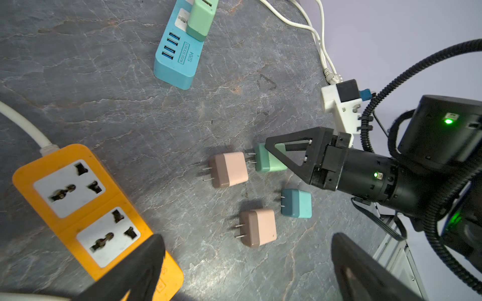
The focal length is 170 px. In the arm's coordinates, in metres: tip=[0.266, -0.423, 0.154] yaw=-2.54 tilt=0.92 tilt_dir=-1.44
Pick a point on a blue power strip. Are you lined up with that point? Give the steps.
Blue power strip: pixel (179, 48)
Spot straight below the gripper: (184, 226)
Offset right in the picture ≈ -0.036 m
Offset up in the picture ≈ 0.204 m
Picture right, in the arm's axes = (cos(yaw), sin(yaw)) = (cos(-2.54), sin(-2.54)) = (-0.824, -0.566)
Picture up, in the arm's axes = (-sin(yaw), cos(yaw)) = (0.566, -0.824)
Move = offset right * picture right + offset up * picture up = -0.036 * (-0.824, -0.566) + 0.204 * (0.566, -0.824) = (0.145, -0.148) m
Goal = tip + move = (0.266, -0.423) + (0.145, -0.148) = (0.411, -0.571) m
Distance to move = sqrt(0.145^2 + (-0.148)^2) = 0.207 m
Lined up (within 0.02 m)? 0.207 >= 0.02, so no
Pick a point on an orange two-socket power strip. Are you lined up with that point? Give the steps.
Orange two-socket power strip: pixel (79, 209)
Spot straight below the gripper: (184, 226)
Offset right in the picture ≈ -0.095 m
Offset up in the picture ≈ 0.019 m
Picture right, in the arm's axes = (cos(yaw), sin(yaw)) = (cos(-2.54), sin(-2.54)) = (-0.824, -0.566)
Picture up, in the arm's axes = (-sin(yaw), cos(yaw)) = (0.566, -0.824)
Move = offset right * picture right + offset up * picture up = -0.095 * (-0.824, -0.566) + 0.019 * (0.566, -0.824) = (0.089, 0.038) m
Goal = tip + move = (0.266, -0.423) + (0.089, 0.038) = (0.355, -0.385) m
Distance to move = sqrt(0.089^2 + 0.038^2) = 0.097 m
Lined up (within 0.02 m)? 0.097 >= 0.02, so no
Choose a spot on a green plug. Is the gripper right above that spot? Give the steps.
Green plug: pixel (203, 10)
Spot straight below the gripper: (184, 226)
Offset right in the picture ≈ -0.020 m (measured parallel to the ground, though from here the point appears right of the landing spot)
Offset up in the picture ≈ 0.225 m
Picture right, in the arm's axes = (cos(yaw), sin(yaw)) = (cos(-2.54), sin(-2.54)) = (-0.824, -0.566)
Picture up, in the arm's axes = (-sin(yaw), cos(yaw)) = (0.566, -0.824)
Move = offset right * picture right + offset up * picture up = -0.020 * (-0.824, -0.566) + 0.225 * (0.566, -0.824) = (0.144, -0.174) m
Goal = tip + move = (0.266, -0.423) + (0.144, -0.174) = (0.410, -0.597) m
Distance to move = sqrt(0.144^2 + (-0.174)^2) = 0.226 m
Lined up (within 0.02 m)? 0.226 >= 0.02, so no
